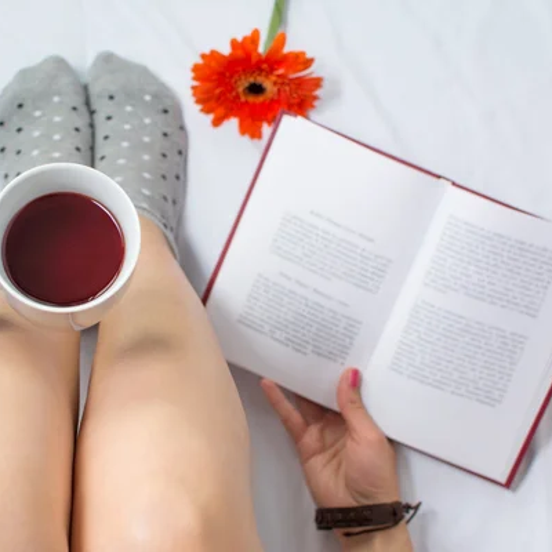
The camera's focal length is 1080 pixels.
Tell me the distance from the camera to the book page located at column 318, row 257. Answer in millimetres. Answer in JSON.
=> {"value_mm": 833}
For this image, determine the depth of the gray polka dot sock located at column 140, row 138. Answer in millimetres. Answer in JSON.
=> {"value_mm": 890}
Work out how far the red book cover is from the camera's viewpoint. Answer in millimetres. Answer in JSON.
=> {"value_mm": 813}
Let me know the depth of the white ceramic mug located at column 39, row 189. Answer in millimetres. Answer in JSON.
=> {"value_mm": 632}
What is the depth value of the brown leather bracelet, in millimetres? Answer in JSON.
=> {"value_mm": 791}
How long would a straight line from the red book cover located at column 425, row 171 to the white ceramic mug located at column 39, row 189 be, in millimetres? Answer in JSON.
=> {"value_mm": 321}
More than 400 millimeters between the camera and the surface at column 493, row 240? Answer in JSON.
=> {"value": true}
